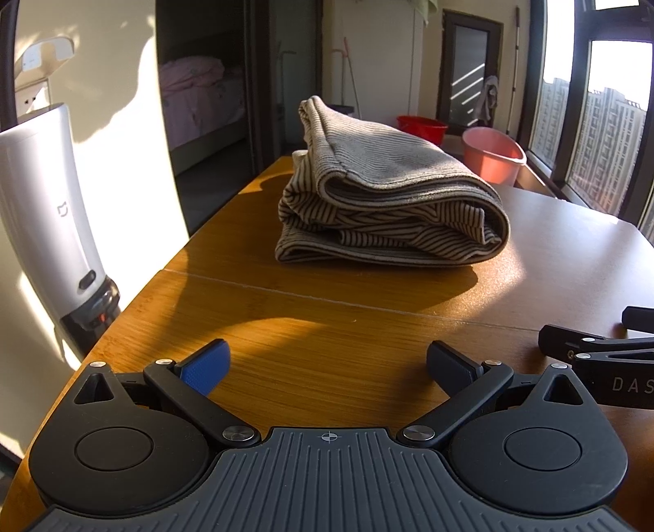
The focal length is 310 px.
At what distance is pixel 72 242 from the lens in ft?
0.853

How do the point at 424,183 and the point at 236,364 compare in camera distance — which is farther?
the point at 424,183

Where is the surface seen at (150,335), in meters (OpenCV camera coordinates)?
(-0.112, 0.040, 0.166)

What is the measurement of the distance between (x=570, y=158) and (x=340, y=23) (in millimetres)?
1739

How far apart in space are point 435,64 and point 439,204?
2212 millimetres

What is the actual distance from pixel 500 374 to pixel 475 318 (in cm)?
10.8

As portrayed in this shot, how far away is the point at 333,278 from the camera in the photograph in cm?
21.3

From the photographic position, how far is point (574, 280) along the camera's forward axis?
212 mm

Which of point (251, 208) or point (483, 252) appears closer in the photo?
point (483, 252)

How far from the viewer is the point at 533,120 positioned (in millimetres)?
1631

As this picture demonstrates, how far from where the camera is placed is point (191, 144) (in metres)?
1.673

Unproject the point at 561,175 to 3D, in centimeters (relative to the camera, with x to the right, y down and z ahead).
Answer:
(131.6, -53.8, 127.5)

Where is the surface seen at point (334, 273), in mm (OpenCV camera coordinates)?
(5, 2, 218)

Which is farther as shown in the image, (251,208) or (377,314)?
(251,208)

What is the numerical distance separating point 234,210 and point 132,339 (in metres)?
0.168

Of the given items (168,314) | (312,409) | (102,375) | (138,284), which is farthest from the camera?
(138,284)

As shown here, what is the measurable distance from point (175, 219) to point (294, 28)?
180.7cm

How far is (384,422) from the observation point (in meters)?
0.130

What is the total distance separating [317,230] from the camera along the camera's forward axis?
22.6 cm

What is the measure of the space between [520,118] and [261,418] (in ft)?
8.123

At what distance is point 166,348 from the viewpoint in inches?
6.29

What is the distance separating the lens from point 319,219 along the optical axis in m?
0.209

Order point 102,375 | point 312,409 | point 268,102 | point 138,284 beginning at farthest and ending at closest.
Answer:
point 268,102 → point 138,284 → point 312,409 → point 102,375
